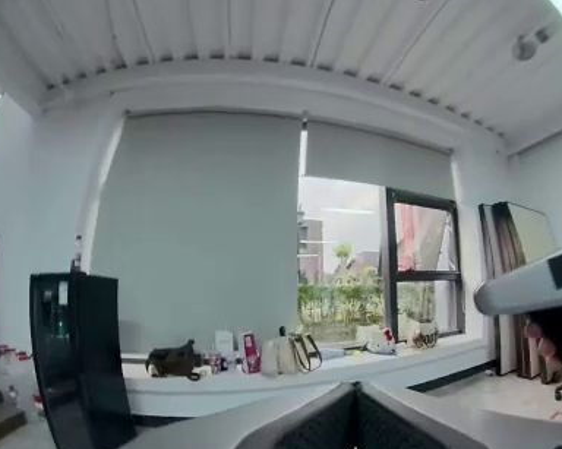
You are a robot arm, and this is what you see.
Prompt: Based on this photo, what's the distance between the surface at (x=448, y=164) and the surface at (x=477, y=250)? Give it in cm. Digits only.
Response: 113

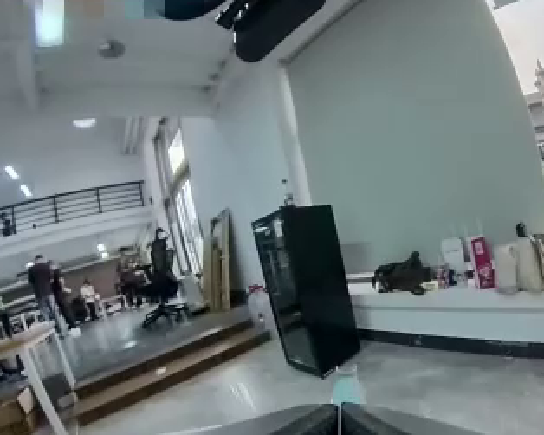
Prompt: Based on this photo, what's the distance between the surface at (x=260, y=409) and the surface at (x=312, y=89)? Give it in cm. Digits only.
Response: 239

